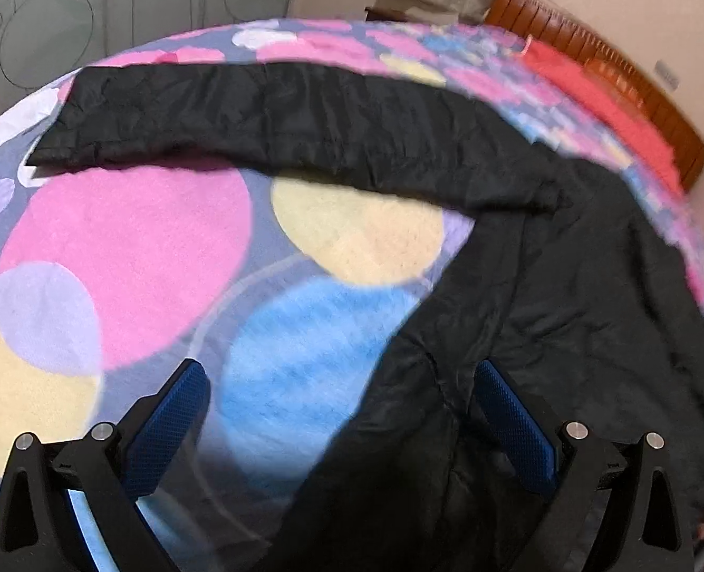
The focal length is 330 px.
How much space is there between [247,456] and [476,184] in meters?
0.200

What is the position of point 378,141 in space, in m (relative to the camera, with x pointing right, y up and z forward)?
(0.018, 0.093, 0.194)

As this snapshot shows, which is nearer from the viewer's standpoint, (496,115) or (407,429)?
(407,429)

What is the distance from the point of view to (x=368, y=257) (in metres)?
0.165

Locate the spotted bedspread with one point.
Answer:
[129,258]

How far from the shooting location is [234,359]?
11.8 cm

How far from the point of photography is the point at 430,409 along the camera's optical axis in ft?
0.390

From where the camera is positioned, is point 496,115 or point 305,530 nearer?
point 305,530

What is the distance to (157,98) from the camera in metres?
0.159

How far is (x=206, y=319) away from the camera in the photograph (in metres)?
0.123

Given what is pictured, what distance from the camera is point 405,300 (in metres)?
0.159

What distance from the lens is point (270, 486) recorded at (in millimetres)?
98

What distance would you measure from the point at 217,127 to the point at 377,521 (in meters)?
0.205

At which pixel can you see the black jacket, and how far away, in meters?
[577,300], 0.143 meters

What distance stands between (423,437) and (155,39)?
2006 mm

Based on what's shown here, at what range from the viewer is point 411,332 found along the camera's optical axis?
0.138m

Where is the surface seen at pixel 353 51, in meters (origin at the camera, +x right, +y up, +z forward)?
(0.004, 0.309, 0.350)

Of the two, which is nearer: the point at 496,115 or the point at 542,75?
the point at 496,115

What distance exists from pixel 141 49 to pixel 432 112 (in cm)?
32.7
